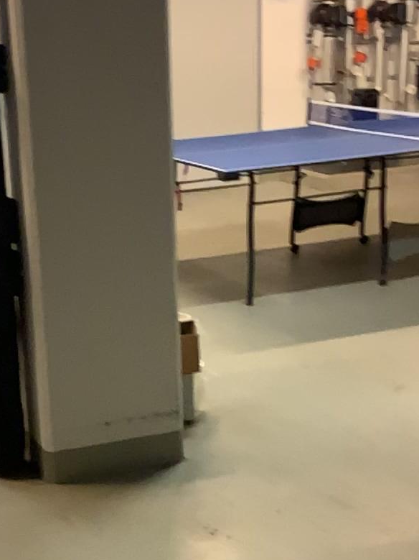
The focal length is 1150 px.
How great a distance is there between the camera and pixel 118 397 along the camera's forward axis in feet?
12.7

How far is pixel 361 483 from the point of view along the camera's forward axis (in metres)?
3.80

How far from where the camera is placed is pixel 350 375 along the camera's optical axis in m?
5.00

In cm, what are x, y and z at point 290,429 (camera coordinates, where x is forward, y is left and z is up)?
(432, -31, -56)

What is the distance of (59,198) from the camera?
12.1 ft

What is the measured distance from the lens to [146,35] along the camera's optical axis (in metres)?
3.65

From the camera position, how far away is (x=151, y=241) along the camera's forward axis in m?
3.80

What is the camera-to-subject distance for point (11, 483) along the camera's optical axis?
382 cm

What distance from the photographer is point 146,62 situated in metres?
3.67

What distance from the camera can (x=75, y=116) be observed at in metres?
3.63
